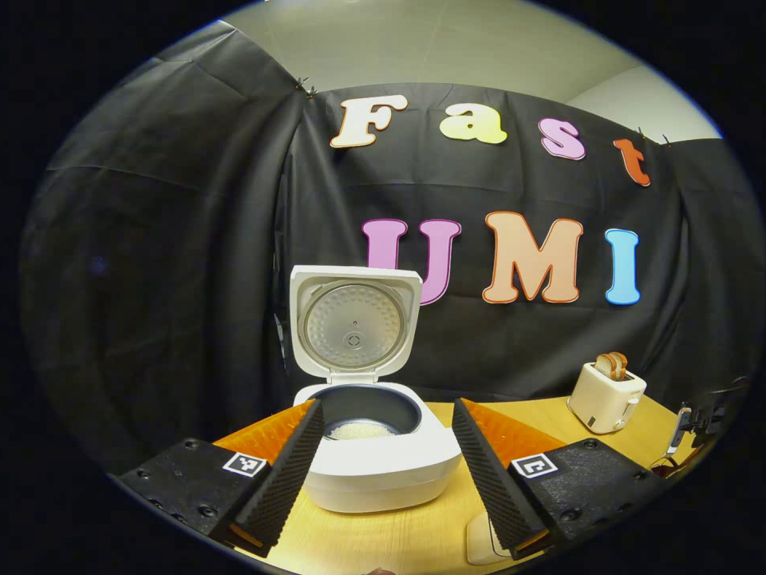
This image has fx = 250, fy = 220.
I'm curious how wide the lid is. In m, please.
0.228m
